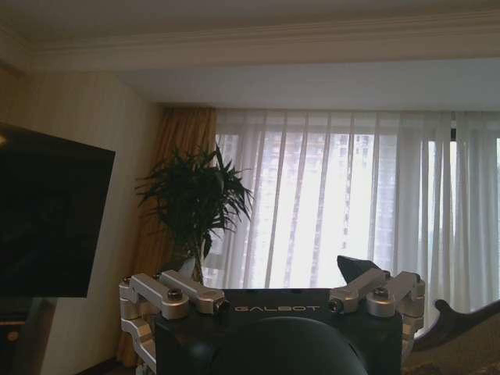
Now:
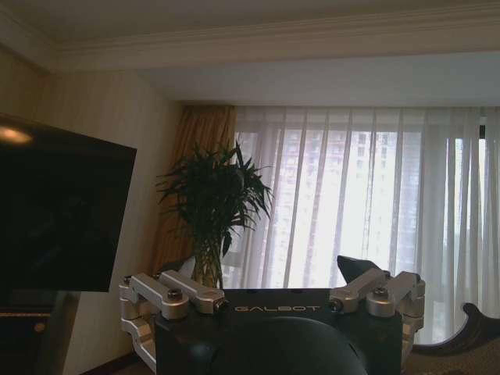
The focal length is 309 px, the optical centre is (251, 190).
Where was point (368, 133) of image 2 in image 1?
[347, 135]
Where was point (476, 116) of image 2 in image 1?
[448, 119]
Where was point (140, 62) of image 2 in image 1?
[118, 64]
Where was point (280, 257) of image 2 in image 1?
[261, 258]
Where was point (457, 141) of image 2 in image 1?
[430, 143]
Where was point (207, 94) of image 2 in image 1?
[187, 96]
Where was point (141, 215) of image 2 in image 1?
[121, 218]
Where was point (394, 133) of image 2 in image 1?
[372, 136]
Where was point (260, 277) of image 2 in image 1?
[242, 278]
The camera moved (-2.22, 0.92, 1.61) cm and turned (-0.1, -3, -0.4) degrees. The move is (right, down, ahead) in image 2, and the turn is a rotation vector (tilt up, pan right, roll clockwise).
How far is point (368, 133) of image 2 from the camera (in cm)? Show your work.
Match in image 1: (347, 135)
Lens distortion: small
With the camera's turn undone = (347, 135) rotated by (0.1, 3, 0.4) degrees = (365, 134)
Parallax in x = 365 - 368 = -3 px, too small to triangulate
Depth ≈ 248.1 cm
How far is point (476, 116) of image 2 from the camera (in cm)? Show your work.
Match in image 1: (448, 119)
Lens distortion: small
With the camera's turn undone = (448, 119) rotated by (0.1, 3, 0.4) degrees = (472, 117)
Parallax in x = 472 - 476 = -4 px, too small to triangulate
Depth ≈ 229.1 cm
